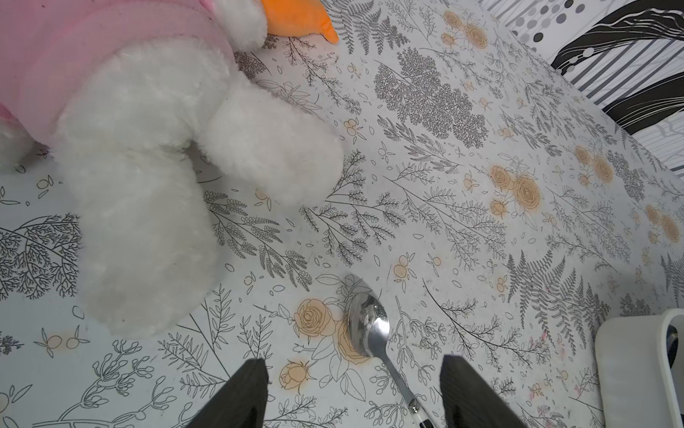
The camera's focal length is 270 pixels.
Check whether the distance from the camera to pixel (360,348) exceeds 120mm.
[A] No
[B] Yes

[B]

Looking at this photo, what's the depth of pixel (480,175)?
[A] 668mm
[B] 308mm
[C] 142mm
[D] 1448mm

[B]

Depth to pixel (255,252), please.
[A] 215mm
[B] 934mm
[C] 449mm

[A]

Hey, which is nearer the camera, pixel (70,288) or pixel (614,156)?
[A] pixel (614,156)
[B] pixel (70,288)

[B]

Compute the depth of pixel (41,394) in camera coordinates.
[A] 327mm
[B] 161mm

[B]

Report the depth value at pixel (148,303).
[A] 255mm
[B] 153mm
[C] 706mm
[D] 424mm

[B]

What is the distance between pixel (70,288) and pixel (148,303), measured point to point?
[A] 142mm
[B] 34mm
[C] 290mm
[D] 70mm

[D]

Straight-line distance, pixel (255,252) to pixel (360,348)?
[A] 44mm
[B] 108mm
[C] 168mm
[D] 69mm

[B]

